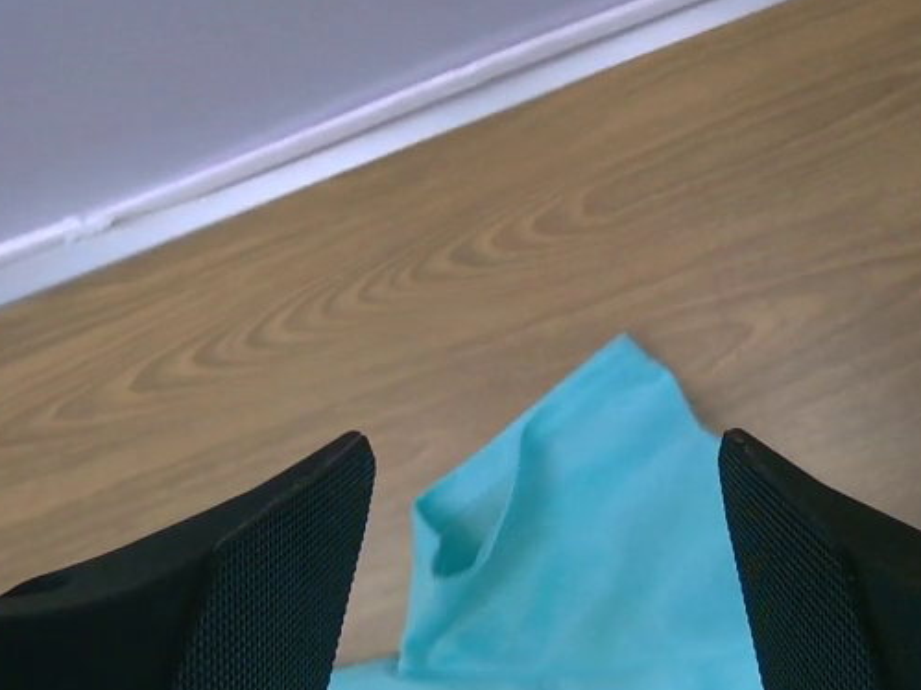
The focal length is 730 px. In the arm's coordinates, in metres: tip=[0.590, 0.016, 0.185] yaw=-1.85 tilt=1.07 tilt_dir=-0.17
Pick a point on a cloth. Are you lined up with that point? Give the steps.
Cloth: pixel (574, 657)
Spot straight below the gripper: (628, 468)
Gap right in the image ≈ -0.025 m
Gap up in the image ≈ -0.078 m
Image right, in the arm's axes = (cos(yaw), sin(yaw)) = (cos(-1.85), sin(-1.85)) = (-0.276, -0.961)
Image up, in the arm's axes = (-sin(yaw), cos(yaw)) = (0.961, -0.276)
Move = gap right × image right + gap up × image up = -0.025 × (-0.276, -0.961) + (-0.078) × (0.961, -0.276) = (-0.068, 0.046) m
Target = tip + move = (0.590, 0.016) + (-0.068, 0.046) = (0.522, 0.062) m
Length of the move = √((-0.068)² + 0.046²) = 0.082 m
Lined up (within 0.02 m)? 0.082 ≥ 0.02, so no
